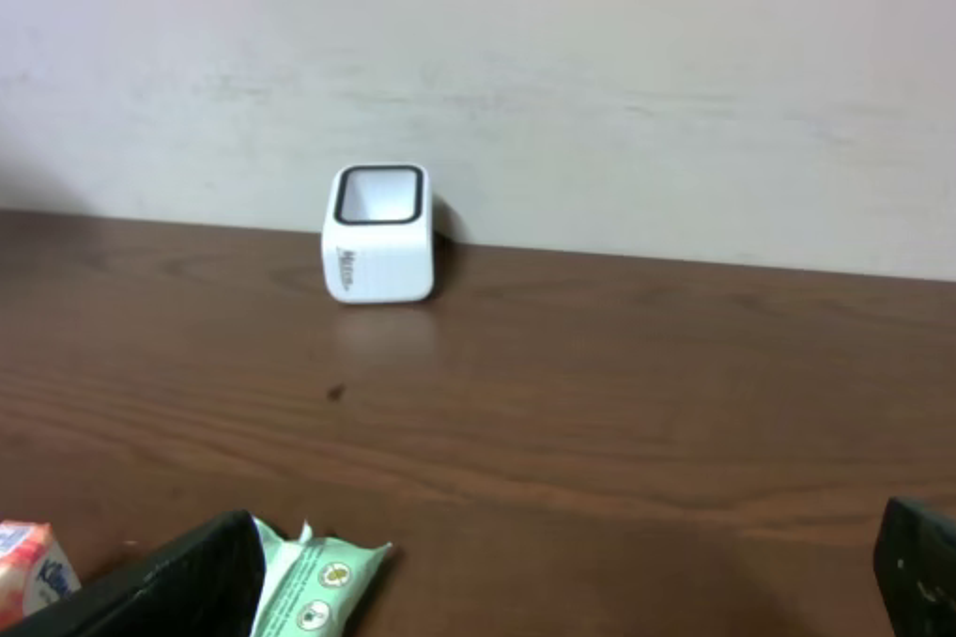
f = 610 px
If the camera were focused on the green packet at (x=320, y=570), would switching to the white barcode scanner mean focusing nearer?
(A) yes (B) no
(B)

Scanning the photo from top to bottom, do you reach the white barcode scanner after the green packet at (x=320, y=570)?
(A) yes (B) no
(B)

If air were blown at the green packet at (x=320, y=570) from the photo's middle outward, which way would the green packet at (x=320, y=570) be pushed, left or right?
(A) right (B) left
(B)

Pulled directly away from the camera, would the white barcode scanner lead the way ahead of the green packet at (x=320, y=570)?
(A) yes (B) no
(A)

